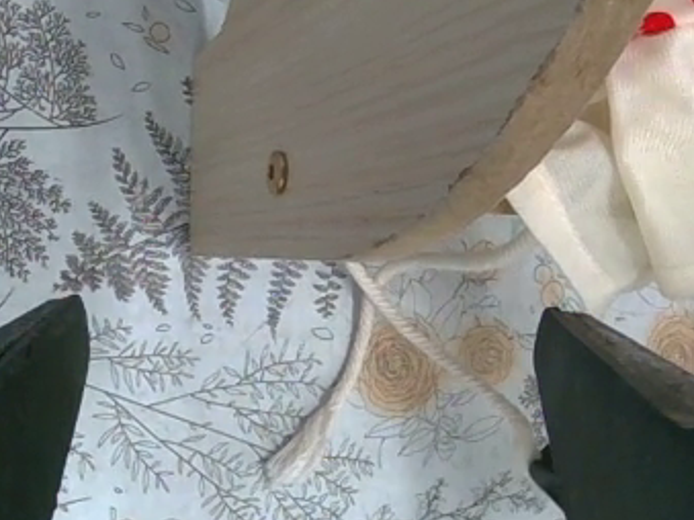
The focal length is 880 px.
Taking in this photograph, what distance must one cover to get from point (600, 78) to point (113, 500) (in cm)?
24.5

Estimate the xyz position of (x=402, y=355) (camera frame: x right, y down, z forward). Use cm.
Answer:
(2.2, 3.8, 36.0)

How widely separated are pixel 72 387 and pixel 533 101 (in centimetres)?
8.6

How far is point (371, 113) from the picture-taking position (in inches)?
7.20

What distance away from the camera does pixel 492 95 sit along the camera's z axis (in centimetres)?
14.2

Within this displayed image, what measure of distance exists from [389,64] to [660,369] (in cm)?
8.8

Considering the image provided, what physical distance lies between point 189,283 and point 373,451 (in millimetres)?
101

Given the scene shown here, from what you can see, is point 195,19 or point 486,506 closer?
point 195,19

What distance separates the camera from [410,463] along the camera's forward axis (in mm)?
362

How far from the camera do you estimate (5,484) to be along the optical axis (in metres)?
0.112

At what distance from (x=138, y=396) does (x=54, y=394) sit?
0.190 m

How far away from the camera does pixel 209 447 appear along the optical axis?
0.328 m

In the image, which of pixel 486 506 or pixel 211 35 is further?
pixel 486 506

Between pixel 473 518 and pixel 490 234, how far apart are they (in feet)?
0.393

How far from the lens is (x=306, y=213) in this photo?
21.7 centimetres

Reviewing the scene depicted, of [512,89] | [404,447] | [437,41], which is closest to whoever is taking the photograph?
[512,89]

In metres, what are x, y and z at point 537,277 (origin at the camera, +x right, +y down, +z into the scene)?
(0.083, 0.007, 0.387)

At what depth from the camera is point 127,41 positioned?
1.027 ft

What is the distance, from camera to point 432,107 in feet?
0.520

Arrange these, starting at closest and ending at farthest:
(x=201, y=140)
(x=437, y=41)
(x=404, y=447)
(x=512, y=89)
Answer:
1. (x=512, y=89)
2. (x=437, y=41)
3. (x=201, y=140)
4. (x=404, y=447)

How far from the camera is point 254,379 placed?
0.335 meters

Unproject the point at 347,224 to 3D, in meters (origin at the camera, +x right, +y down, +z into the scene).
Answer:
(0.000, -0.008, 0.194)

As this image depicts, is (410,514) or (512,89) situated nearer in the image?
(512,89)
